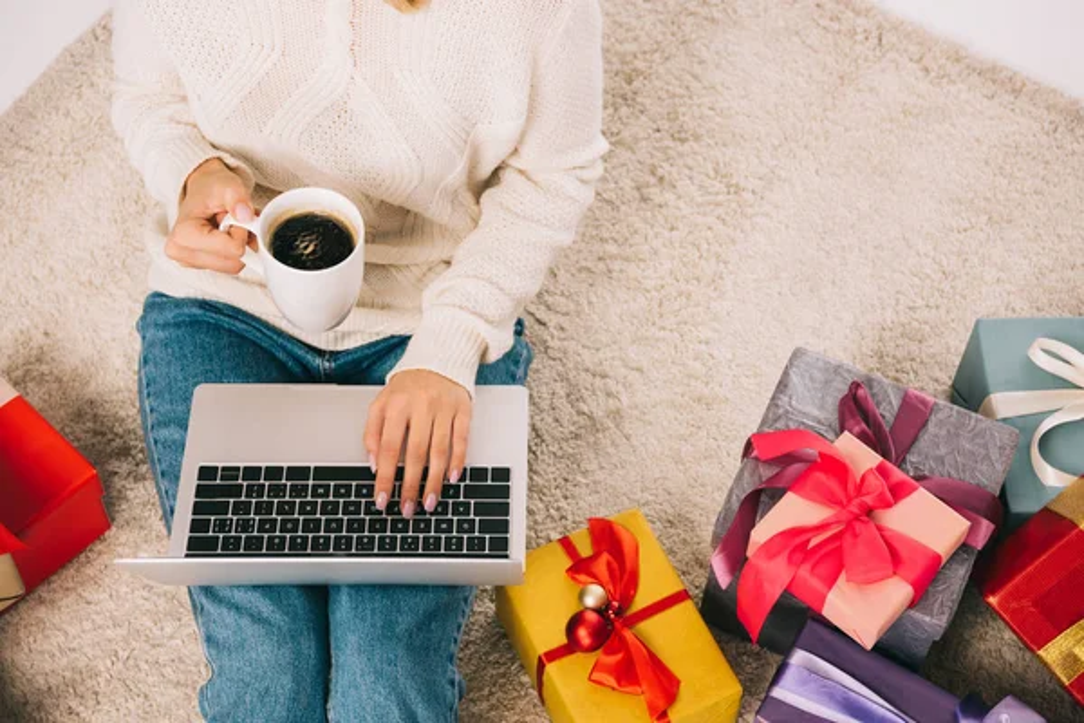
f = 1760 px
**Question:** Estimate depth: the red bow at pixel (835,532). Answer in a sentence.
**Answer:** The range from the camera to the red bow at pixel (835,532) is 1.58 m.

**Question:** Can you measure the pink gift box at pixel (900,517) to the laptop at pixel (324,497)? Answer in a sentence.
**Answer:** From the pink gift box at pixel (900,517) to the laptop at pixel (324,497) it is 0.51 m.

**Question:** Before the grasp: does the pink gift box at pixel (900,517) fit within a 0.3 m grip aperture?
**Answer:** Yes.

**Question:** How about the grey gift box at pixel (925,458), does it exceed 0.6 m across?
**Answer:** No.

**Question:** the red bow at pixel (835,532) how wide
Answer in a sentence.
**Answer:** Edge to edge, the red bow at pixel (835,532) spans 0.19 m.

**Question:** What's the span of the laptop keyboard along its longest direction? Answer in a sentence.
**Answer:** The longest visible dimension of the laptop keyboard is 0.28 m.

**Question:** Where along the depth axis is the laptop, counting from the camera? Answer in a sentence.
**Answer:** Looking through the camera, the laptop is about 1.54 m away.

